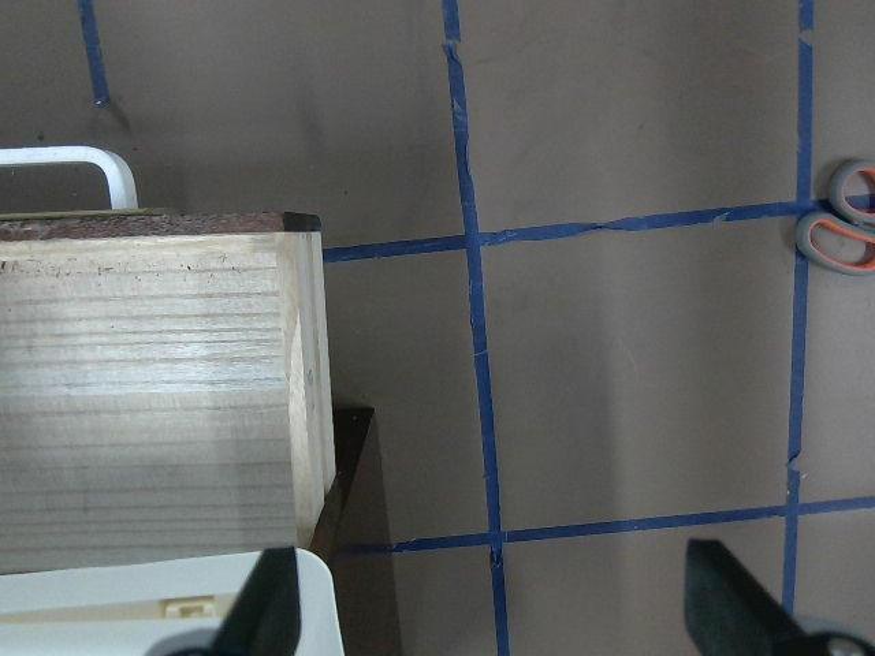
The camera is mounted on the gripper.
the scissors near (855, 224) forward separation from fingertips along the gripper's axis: 12.1 inches
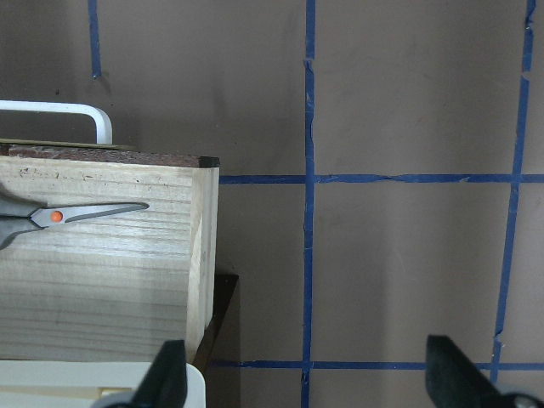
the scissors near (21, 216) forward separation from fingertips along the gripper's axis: 7.9 inches
